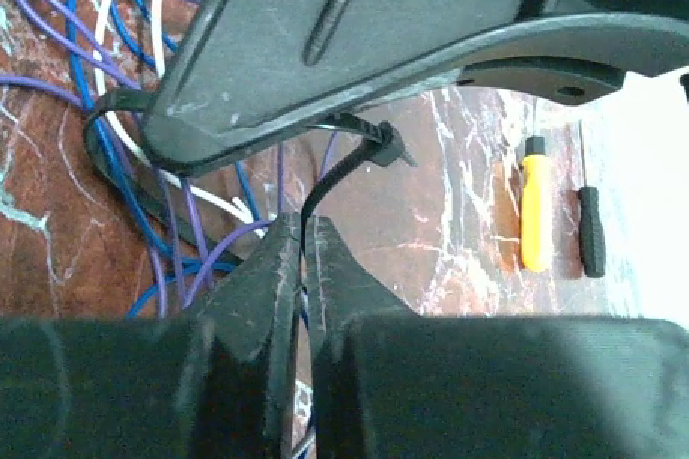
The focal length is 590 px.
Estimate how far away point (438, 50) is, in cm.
11.8
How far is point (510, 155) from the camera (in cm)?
37.0
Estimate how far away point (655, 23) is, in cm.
11.7
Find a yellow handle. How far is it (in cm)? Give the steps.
Pixel: (536, 194)
Opposite edges: (536, 154), (536, 271)
Size in pixels = 271 - 154 = 117 px
Actual size ≈ 7.4 cm
Distance from the camera = focal length × actual size / size in pixels = 590 × 7.4 / 117 = 37.3 cm
